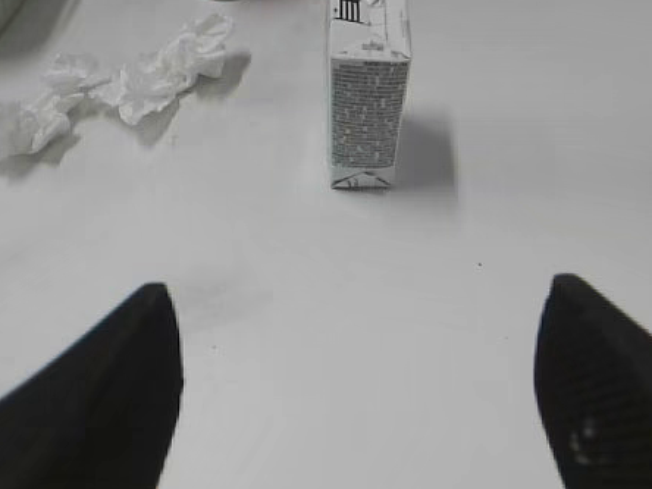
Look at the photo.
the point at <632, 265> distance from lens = 386 millimetres
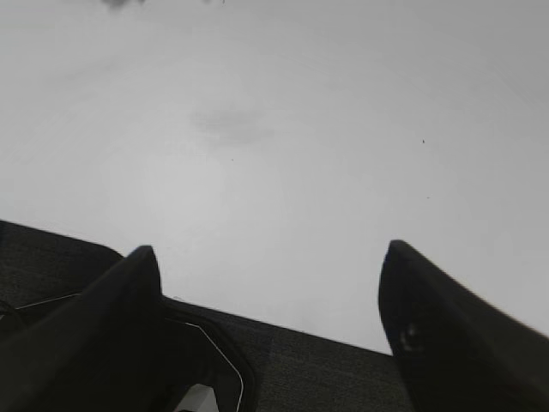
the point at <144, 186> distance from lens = 312 millimetres
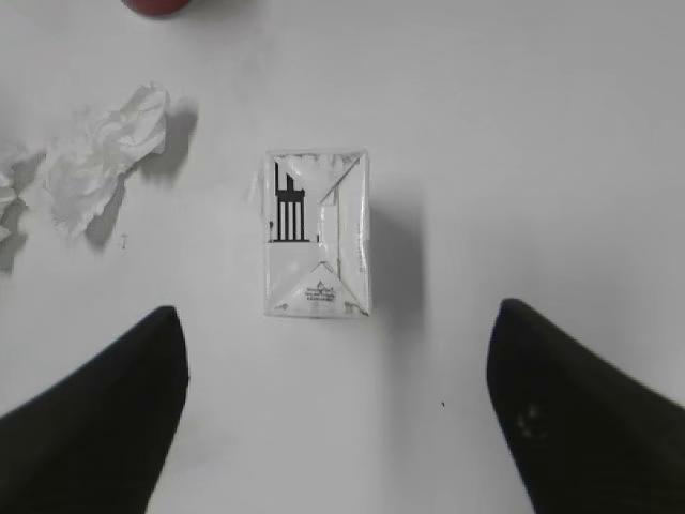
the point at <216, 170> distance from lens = 310 millimetres
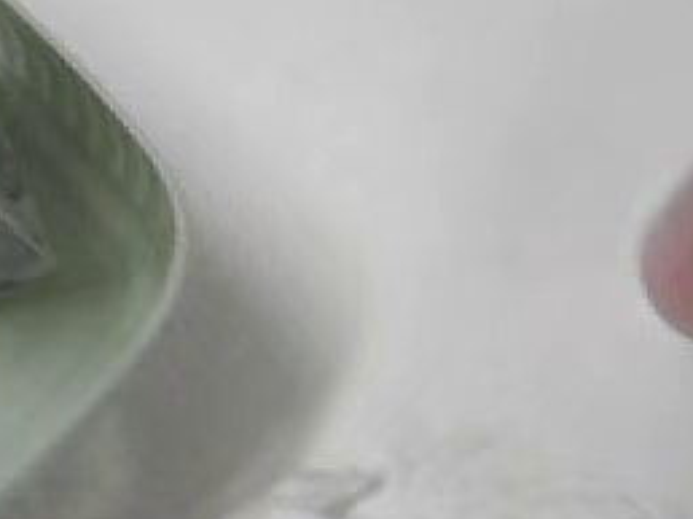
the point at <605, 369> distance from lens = 418 millimetres
